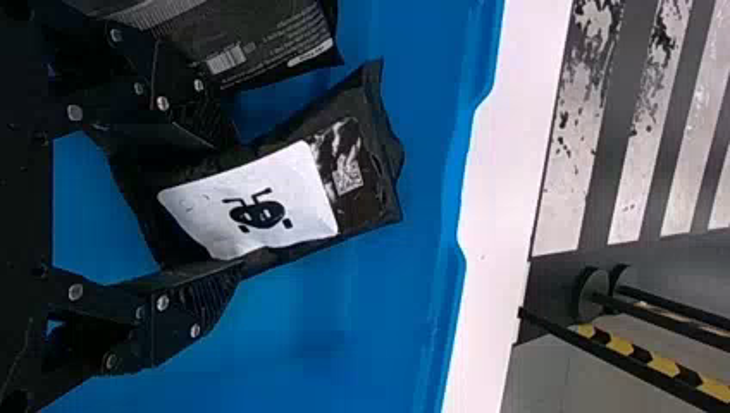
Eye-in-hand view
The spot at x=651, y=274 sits 257 centimeters from the camera.
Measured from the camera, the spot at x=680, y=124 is 233 centimeters away.
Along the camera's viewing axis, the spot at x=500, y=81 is 30 centimeters out.
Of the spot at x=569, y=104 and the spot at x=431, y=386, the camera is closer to the spot at x=431, y=386.
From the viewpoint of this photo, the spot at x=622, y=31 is 176 centimeters away.
